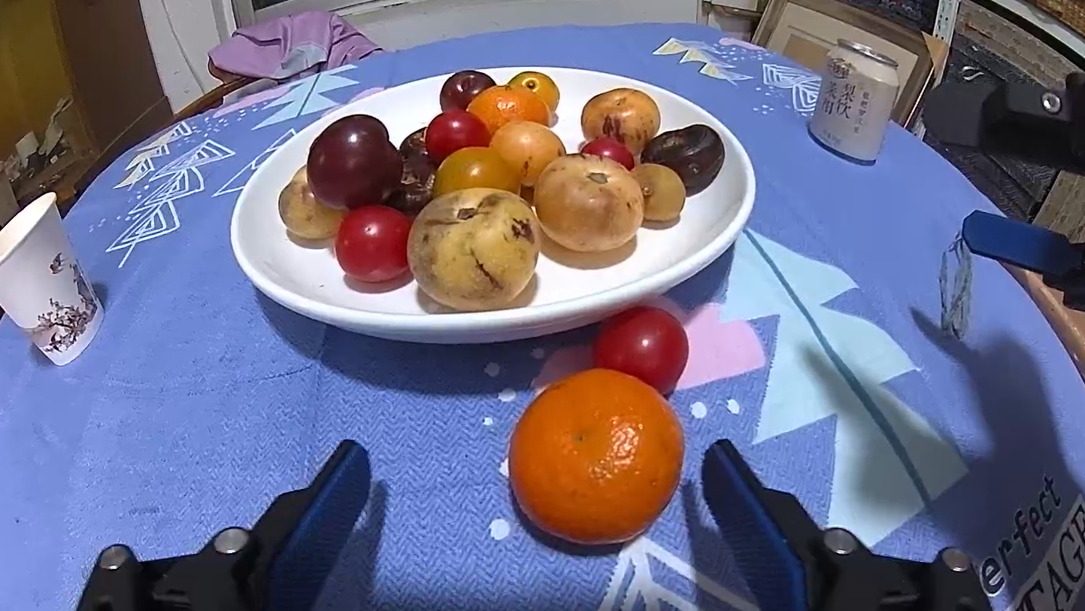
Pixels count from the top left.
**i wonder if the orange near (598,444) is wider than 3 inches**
No

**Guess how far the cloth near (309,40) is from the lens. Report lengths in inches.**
30.8

